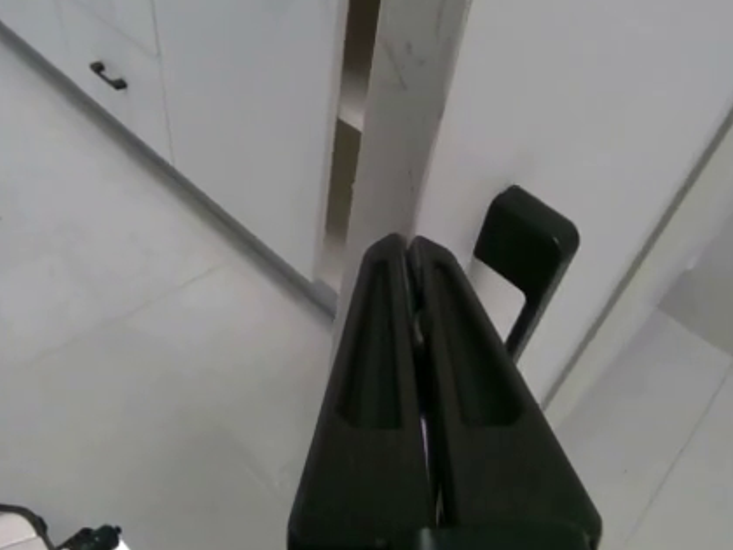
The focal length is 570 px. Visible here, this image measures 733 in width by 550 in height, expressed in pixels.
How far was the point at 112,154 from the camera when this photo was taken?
1.235 meters

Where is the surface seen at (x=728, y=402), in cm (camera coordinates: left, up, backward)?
(-61.4, -21.6, -95.0)

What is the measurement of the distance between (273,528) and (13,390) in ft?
1.459

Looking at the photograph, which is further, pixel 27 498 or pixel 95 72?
pixel 95 72

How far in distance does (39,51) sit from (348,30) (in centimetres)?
118.4

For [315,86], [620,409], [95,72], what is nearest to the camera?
[315,86]

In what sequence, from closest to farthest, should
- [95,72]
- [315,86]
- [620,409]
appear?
[315,86] < [620,409] < [95,72]

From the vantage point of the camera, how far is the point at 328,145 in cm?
76.0

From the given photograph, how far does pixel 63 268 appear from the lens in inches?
39.76

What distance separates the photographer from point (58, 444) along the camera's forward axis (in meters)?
0.792

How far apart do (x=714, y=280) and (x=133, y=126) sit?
1.222 meters

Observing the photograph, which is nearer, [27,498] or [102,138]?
[27,498]

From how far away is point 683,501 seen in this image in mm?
822

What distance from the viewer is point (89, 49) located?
4.021ft

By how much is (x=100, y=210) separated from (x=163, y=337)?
0.354 meters

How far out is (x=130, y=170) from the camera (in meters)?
1.204

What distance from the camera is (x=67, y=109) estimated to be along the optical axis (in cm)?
133.6

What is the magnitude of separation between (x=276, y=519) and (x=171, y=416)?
219 mm

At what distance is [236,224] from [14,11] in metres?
0.928

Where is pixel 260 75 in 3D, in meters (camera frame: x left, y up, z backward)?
(0.149, 0.281, -0.799)

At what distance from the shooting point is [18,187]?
1139mm

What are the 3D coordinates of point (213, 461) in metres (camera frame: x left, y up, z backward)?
(0.213, -0.262, -0.796)

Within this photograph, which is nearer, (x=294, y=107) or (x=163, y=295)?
(x=294, y=107)
